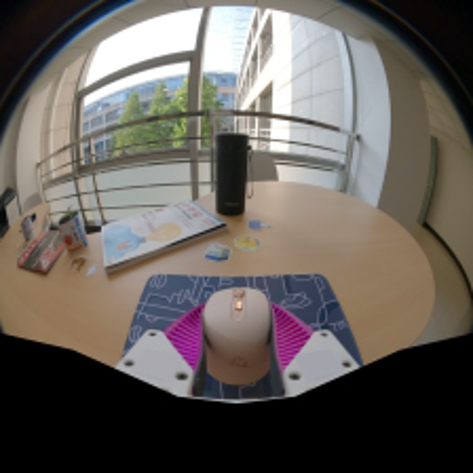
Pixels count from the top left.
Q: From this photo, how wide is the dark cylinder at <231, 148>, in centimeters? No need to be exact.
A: 7cm.
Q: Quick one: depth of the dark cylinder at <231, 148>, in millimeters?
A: 403mm.
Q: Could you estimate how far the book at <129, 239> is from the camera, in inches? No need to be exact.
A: 14in.
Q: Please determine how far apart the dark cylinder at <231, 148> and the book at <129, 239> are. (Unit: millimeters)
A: 312mm.
